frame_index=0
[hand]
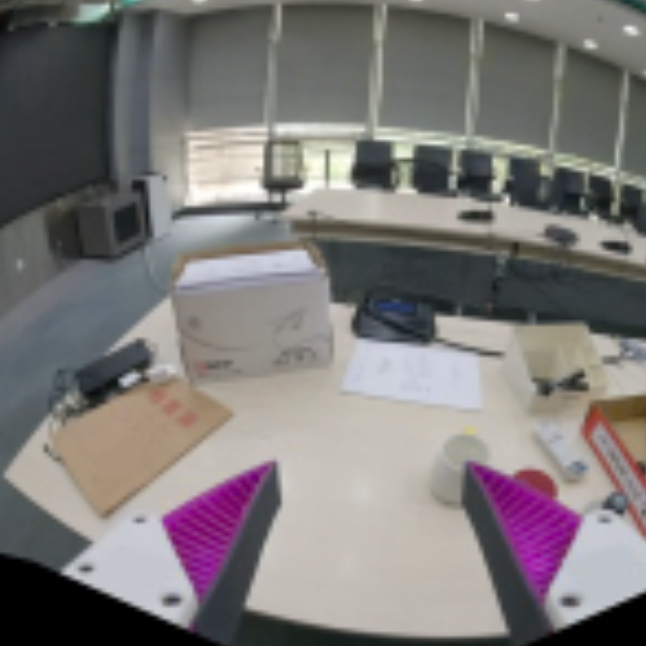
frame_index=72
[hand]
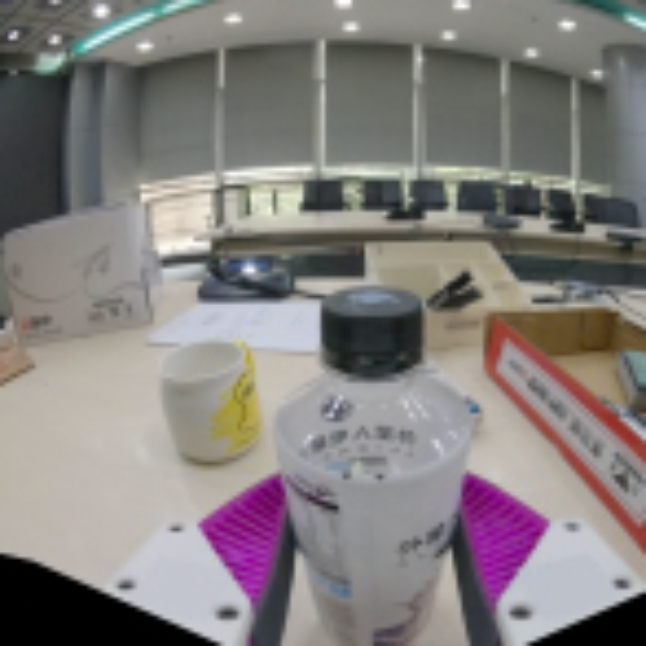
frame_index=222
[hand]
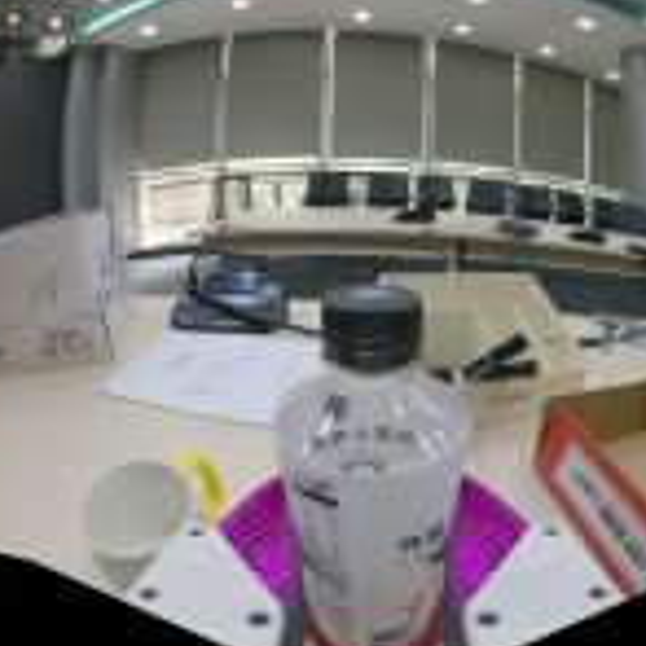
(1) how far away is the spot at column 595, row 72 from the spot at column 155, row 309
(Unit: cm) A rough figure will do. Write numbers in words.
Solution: Six hundred thirty-five centimetres
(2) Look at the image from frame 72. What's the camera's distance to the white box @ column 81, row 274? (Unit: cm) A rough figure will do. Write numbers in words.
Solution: Fifty-eight centimetres
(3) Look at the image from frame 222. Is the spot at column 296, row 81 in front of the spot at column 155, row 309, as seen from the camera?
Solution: No
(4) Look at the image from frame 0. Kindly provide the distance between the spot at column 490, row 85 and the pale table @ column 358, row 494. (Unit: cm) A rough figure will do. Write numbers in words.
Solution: Five hundred fifty-three centimetres
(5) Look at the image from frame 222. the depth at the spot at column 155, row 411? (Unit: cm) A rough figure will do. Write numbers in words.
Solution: Forty-one centimetres
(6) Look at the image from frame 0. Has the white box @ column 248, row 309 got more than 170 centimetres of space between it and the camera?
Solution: No
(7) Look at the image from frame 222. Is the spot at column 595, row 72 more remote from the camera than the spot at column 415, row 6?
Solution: Yes
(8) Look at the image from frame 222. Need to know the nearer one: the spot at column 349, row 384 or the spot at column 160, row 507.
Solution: The spot at column 349, row 384
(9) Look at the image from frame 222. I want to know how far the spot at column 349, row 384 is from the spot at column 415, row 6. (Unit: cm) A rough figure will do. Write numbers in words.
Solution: Four hundred sixty-five centimetres
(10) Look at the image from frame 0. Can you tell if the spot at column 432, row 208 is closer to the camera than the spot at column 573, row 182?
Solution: Yes
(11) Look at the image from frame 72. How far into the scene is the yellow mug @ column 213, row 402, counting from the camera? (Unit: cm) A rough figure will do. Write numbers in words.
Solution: Twenty-nine centimetres
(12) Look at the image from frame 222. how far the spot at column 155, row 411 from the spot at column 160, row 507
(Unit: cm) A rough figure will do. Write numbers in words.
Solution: Twenty-one centimetres
